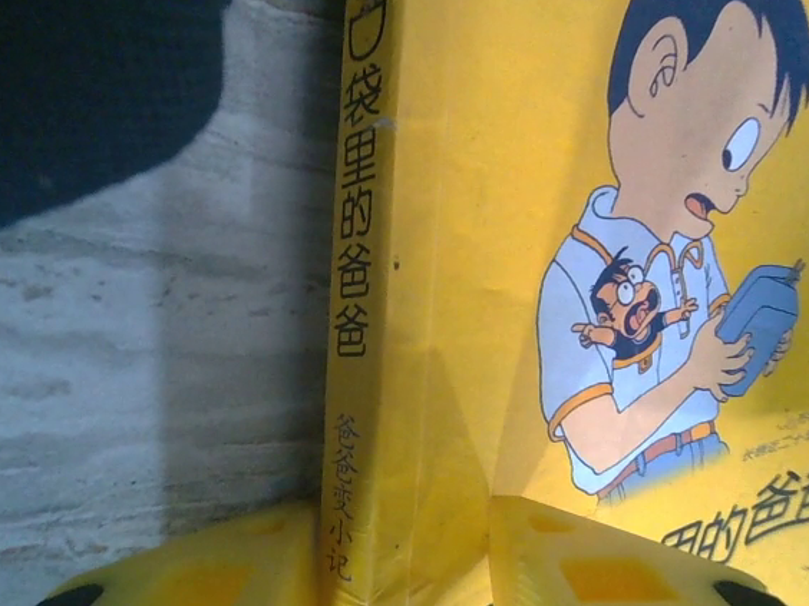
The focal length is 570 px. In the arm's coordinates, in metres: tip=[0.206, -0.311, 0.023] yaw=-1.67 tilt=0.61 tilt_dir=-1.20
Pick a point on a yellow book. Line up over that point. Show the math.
Yellow book: pixel (591, 270)
Where the gripper would land: (403, 528)
Gap right in the image: about 0.030 m
Gap up in the image: about 0.042 m
Image right, in the arm's axes = (cos(yaw), sin(yaw)) = (cos(-1.67), sin(-1.67)) = (-0.099, -0.995)
Image up, in the arm's axes = (-sin(yaw), cos(yaw)) = (0.995, -0.099)
Move = gap right * image right + gap up * image up = 0.030 * (-0.099, -0.995) + 0.042 * (0.995, -0.099) = (0.039, -0.034) m
New position = tip + move = (0.206, -0.311) + (0.039, -0.034) = (0.245, -0.345) m
Distance to move = sqrt(0.039^2 + (-0.034)^2) = 0.052 m
Lined up to begin with (within 0.02 m)? 0.052 >= 0.02, so no
